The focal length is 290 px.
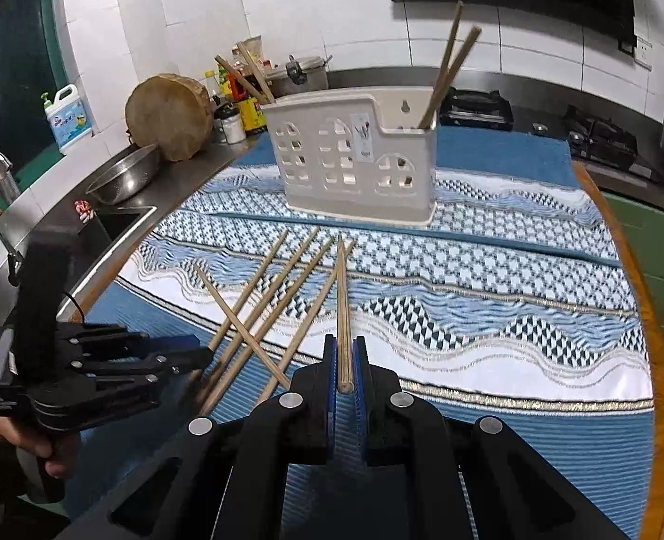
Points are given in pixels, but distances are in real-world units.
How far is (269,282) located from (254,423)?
0.772ft

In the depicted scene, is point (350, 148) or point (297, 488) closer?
point (297, 488)

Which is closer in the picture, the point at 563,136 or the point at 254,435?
the point at 254,435

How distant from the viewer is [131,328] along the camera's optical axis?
28.8cm

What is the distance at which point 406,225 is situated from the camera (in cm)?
31.4

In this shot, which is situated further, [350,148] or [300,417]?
[350,148]

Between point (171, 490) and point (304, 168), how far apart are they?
1.079 ft

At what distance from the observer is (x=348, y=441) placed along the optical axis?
0.174 metres

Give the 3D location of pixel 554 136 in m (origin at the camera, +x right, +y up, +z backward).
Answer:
(0.592, 0.361, -0.544)

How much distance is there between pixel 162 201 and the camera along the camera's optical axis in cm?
58.6

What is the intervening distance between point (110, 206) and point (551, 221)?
103.9cm

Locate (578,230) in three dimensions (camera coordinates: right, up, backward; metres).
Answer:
(0.296, 0.048, -0.253)

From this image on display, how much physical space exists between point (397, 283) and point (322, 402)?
7.75 inches

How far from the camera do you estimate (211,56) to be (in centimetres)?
77.7

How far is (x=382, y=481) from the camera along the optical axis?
14.9cm

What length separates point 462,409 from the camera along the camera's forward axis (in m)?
0.172

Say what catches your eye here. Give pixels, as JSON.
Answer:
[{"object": "single chopstick", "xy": [342, 300]}]

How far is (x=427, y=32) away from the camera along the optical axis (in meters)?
0.721
